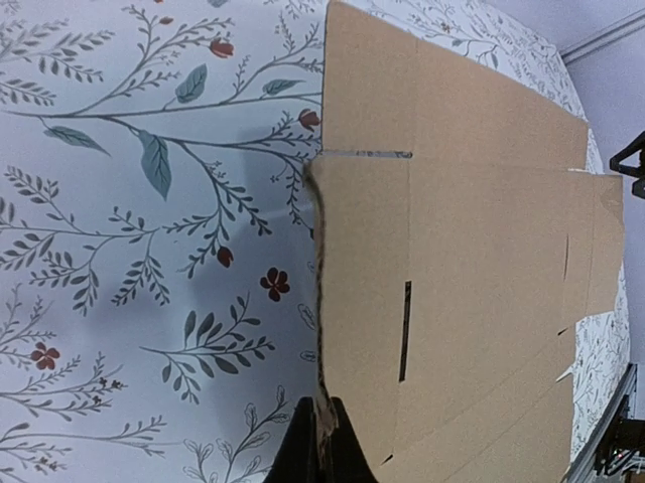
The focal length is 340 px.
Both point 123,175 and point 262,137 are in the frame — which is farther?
point 262,137

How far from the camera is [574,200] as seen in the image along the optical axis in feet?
0.977

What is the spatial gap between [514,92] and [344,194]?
17.6 centimetres

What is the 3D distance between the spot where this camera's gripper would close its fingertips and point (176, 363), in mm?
93

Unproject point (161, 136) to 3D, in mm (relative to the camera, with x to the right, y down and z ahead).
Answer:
(-85, -54, 167)

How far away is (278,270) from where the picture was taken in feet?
0.608

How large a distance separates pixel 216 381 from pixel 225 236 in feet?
0.248

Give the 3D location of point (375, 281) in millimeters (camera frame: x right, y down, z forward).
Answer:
(26, 22, 161)

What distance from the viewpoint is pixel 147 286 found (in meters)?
0.152

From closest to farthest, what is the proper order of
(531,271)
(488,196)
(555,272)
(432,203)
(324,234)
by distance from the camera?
(324,234)
(432,203)
(488,196)
(531,271)
(555,272)

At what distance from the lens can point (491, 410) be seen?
0.799ft

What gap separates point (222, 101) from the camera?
0.186 meters

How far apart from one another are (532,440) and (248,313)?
35.4 cm

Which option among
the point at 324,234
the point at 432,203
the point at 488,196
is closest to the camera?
the point at 324,234

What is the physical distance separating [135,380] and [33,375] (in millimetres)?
54

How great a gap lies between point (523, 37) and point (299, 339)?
0.588 meters

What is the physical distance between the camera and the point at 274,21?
21.3 cm

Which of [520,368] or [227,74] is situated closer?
[227,74]

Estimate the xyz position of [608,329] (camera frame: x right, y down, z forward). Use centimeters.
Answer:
(49.0, 15.9, 42.6)

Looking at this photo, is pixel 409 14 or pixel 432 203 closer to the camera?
pixel 432 203

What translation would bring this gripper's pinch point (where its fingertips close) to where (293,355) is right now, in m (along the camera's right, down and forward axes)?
(-0.015, 0.013, 0.088)

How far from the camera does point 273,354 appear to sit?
0.176 m

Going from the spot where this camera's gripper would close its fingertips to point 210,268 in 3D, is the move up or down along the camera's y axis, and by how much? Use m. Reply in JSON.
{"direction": "up", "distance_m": 0.036}

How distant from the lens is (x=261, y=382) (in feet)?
0.557

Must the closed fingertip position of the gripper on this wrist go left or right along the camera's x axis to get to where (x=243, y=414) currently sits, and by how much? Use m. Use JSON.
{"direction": "left", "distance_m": 0.041}

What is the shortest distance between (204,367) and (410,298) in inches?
4.46

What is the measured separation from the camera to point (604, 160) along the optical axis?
56.0cm
